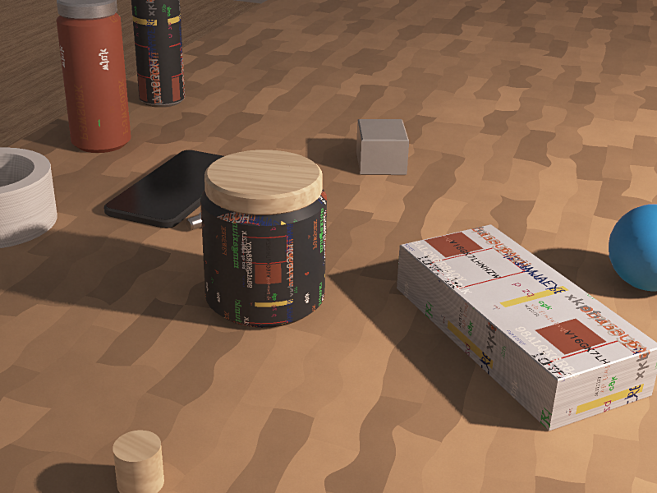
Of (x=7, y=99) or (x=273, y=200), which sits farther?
(x=7, y=99)

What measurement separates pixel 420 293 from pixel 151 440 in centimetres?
24.6

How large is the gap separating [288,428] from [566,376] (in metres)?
0.17

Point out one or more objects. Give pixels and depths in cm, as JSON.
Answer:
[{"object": "jar", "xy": [264, 237], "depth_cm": 60.9}, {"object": "block", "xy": [382, 147], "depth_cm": 87.6}]

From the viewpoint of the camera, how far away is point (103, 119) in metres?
0.90

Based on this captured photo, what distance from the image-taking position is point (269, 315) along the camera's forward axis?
2.096 ft

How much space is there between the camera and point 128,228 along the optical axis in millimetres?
780

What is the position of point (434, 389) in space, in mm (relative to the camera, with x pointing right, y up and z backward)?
(69, -93, -592)

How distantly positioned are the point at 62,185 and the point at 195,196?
0.14m

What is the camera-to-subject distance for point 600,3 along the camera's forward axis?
1539 millimetres

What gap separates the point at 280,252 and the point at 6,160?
1.052ft

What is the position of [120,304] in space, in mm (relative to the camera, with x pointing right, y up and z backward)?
(-154, -43, -674)

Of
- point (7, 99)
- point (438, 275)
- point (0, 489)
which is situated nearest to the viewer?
point (0, 489)

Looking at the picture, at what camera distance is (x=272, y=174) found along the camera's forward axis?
0.63 metres

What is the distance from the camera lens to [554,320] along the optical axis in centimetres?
59.4

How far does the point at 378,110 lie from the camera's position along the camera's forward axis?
1.05 m

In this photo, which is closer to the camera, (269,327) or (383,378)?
(383,378)

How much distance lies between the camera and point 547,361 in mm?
554
